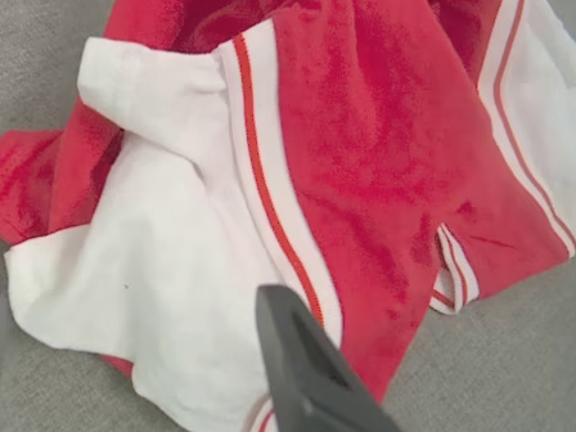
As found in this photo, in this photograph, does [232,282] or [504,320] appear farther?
[504,320]

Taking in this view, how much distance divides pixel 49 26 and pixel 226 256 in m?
0.144

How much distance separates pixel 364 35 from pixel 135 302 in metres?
0.116

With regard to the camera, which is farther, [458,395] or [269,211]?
[458,395]

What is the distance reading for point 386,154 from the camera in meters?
0.228

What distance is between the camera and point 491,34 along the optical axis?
34.6 cm

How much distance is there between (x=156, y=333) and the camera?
0.645 feet

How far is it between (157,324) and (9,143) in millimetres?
89

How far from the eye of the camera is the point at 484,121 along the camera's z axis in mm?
238

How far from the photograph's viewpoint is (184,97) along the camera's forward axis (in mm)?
198

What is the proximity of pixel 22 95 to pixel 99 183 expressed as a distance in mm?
65

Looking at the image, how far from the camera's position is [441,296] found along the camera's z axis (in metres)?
0.310

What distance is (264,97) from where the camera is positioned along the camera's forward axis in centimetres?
20.8

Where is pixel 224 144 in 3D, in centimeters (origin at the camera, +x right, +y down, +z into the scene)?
(-2.1, -2.3, 20.6)

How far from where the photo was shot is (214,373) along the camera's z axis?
0.203 meters

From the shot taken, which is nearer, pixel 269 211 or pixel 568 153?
pixel 269 211

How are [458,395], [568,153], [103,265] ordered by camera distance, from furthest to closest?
1. [568,153]
2. [458,395]
3. [103,265]

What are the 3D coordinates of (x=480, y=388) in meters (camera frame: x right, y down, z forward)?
(0.083, 0.077, 0.306)

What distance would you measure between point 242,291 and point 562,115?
252 mm

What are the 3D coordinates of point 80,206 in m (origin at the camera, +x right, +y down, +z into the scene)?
(-0.070, -0.003, 0.206)

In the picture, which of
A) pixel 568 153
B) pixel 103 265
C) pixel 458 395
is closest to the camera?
pixel 103 265

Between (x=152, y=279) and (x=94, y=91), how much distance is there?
6.2 centimetres

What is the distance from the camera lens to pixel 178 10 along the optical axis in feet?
0.761
